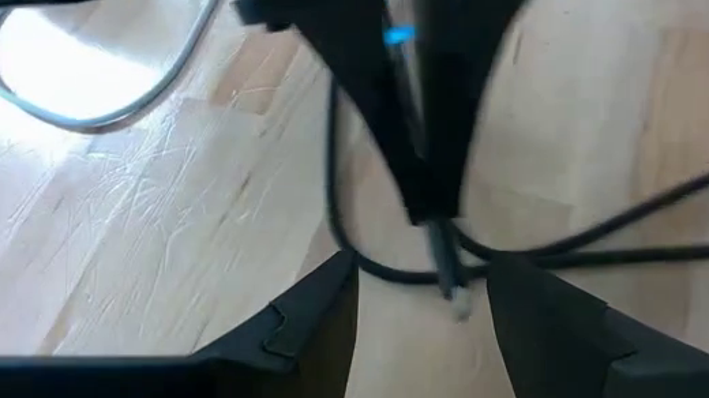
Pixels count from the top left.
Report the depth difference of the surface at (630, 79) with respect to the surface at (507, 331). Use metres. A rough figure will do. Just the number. 0.08
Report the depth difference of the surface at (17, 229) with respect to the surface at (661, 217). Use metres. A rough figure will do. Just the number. 0.06
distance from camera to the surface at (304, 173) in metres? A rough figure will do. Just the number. 0.18
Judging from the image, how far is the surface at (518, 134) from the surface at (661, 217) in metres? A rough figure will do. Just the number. 0.06
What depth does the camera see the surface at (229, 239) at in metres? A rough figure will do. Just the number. 0.18
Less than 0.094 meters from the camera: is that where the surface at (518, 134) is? no
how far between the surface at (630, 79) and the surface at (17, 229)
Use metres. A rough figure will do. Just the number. 0.27
